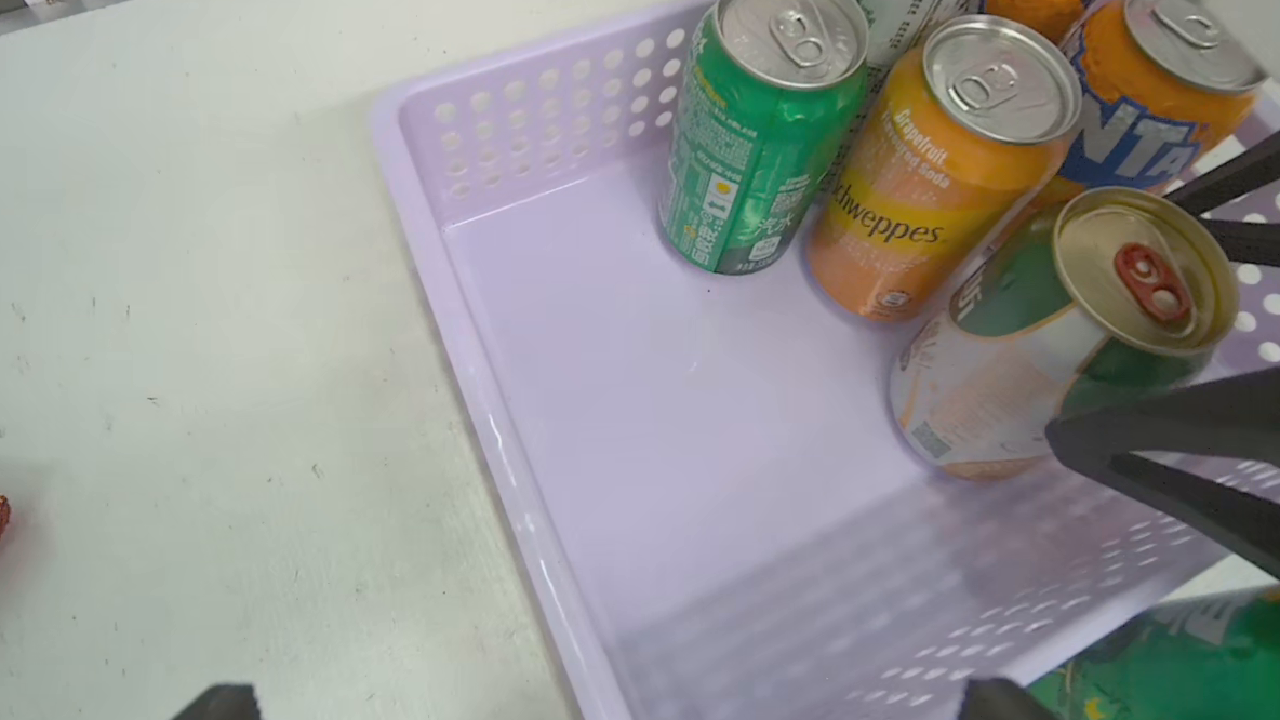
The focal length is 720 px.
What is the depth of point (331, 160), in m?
0.37
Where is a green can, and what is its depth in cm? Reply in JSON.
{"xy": [774, 85], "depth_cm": 24.7}
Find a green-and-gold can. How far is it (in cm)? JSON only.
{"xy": [1091, 315], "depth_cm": 21.3}
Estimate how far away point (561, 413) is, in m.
0.31
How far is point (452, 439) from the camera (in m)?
0.30
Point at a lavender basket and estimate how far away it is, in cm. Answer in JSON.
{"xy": [782, 589], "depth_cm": 28.5}
